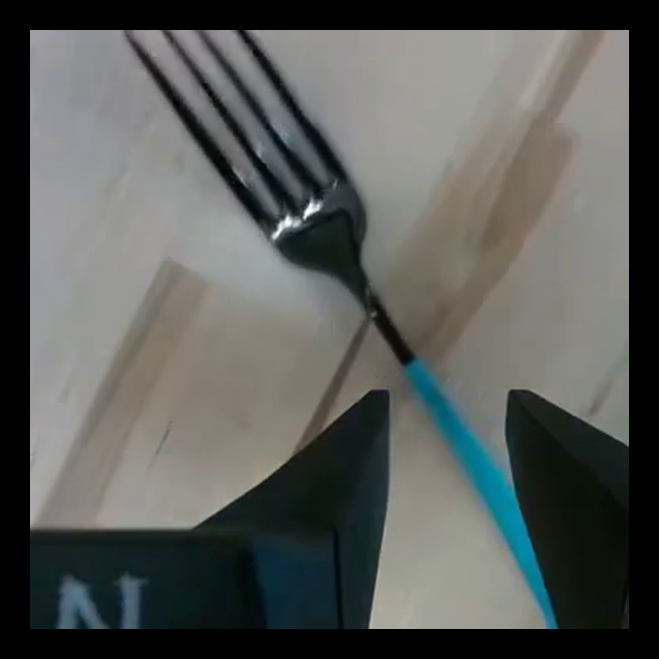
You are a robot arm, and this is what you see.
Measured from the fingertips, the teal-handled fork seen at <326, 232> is 2 inches away.
